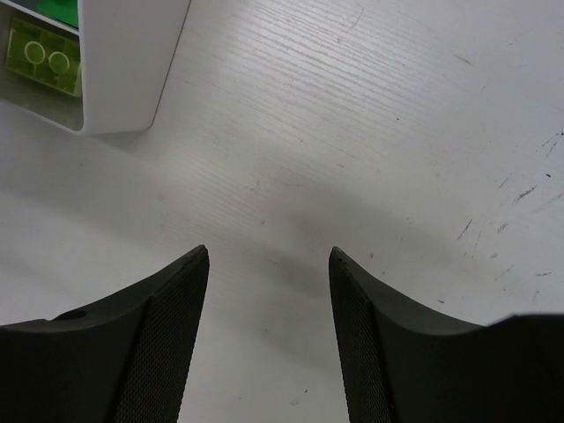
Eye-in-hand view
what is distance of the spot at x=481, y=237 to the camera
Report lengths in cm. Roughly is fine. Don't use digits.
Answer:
Twenty-four centimetres.
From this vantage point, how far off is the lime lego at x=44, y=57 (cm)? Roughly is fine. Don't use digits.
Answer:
Twenty-two centimetres.
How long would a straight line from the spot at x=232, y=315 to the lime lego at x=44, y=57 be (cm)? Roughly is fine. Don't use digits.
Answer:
Twenty-two centimetres.
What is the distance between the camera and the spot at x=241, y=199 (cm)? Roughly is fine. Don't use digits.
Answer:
Twenty-five centimetres.
